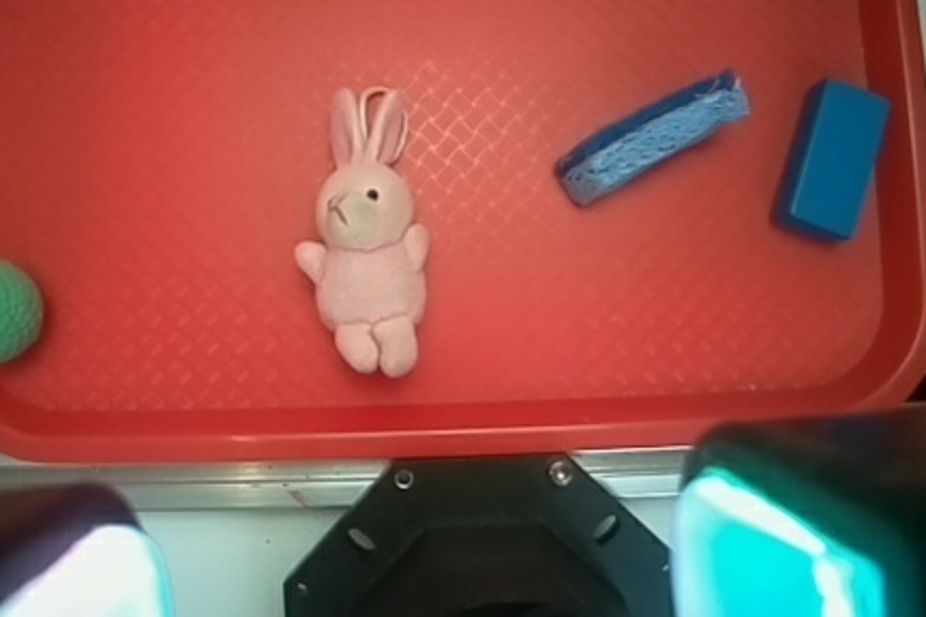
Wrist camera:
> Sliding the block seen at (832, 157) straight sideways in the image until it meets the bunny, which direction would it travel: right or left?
Left.
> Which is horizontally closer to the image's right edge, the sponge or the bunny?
The sponge.
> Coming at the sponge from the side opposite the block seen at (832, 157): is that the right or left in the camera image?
Left.
